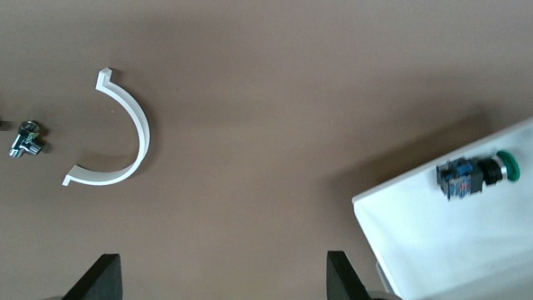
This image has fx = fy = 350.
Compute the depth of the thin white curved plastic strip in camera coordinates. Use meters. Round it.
About 0.48 meters from the camera.
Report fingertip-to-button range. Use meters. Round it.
Estimated at 0.38 meters.
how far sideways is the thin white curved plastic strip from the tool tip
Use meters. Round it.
Close to 0.13 meters to the left.
